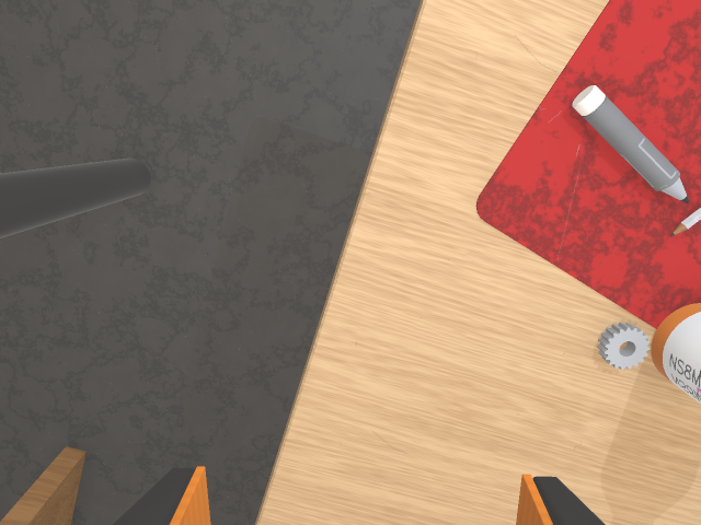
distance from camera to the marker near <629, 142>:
0.344 m
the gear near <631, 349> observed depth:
0.397 m
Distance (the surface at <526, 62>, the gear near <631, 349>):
0.237 m
